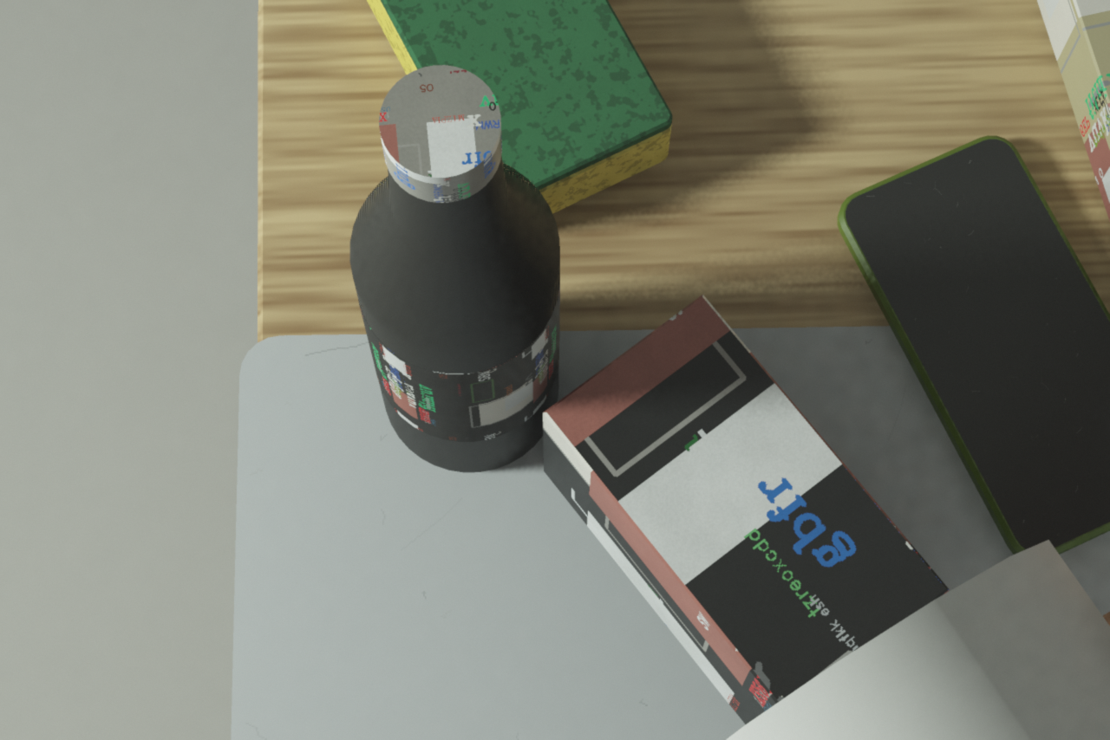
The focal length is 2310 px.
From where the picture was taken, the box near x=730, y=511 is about seventy centimetres away.
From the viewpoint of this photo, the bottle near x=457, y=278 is sixty-two centimetres away.
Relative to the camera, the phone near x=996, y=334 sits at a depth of seventy-nine centimetres.
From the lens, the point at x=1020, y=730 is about thirty-seven centimetres away.
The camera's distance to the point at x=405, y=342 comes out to sixty-five centimetres.
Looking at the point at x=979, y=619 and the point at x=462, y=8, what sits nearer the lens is the point at x=979, y=619.
